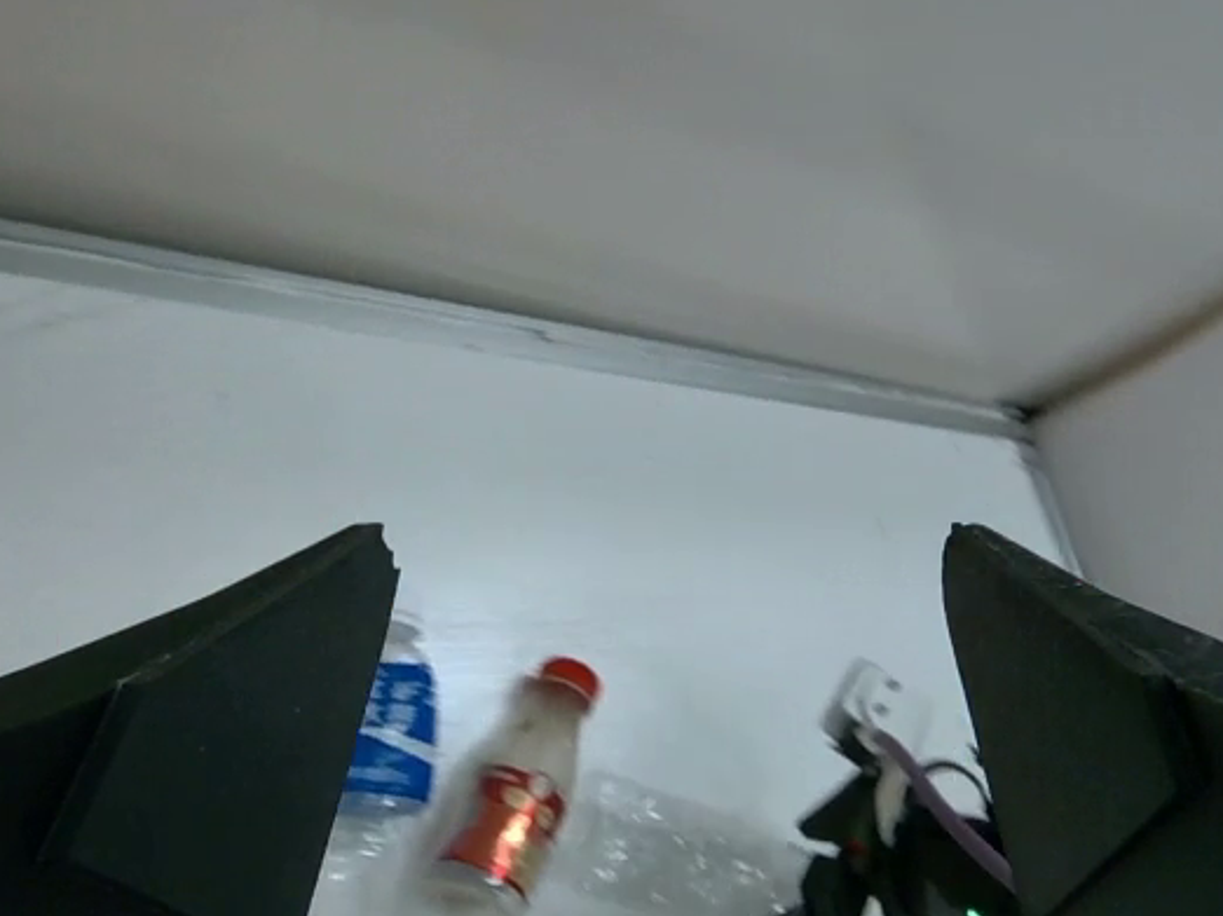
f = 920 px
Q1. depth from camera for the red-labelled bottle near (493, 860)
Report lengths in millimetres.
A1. about 450 mm

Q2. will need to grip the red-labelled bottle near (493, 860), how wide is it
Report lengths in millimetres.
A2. about 49 mm

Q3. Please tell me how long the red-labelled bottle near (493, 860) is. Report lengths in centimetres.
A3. about 14.7 cm

